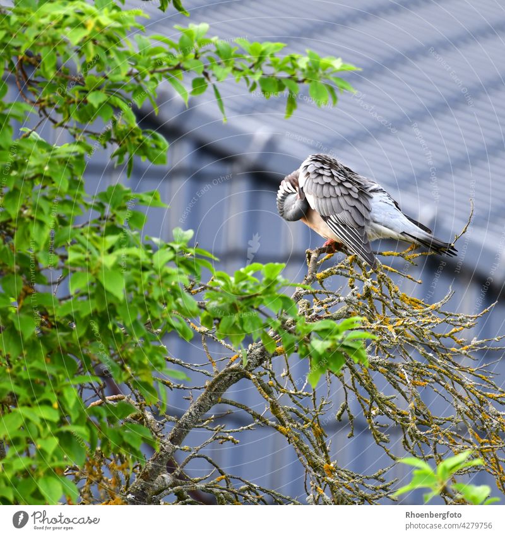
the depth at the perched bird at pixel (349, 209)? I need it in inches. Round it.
78 inches
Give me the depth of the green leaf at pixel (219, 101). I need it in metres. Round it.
1.54 metres
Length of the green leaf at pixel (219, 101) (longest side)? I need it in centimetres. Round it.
6 centimetres
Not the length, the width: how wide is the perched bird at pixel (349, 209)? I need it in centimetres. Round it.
14 centimetres
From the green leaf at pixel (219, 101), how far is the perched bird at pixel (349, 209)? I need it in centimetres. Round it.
52 centimetres
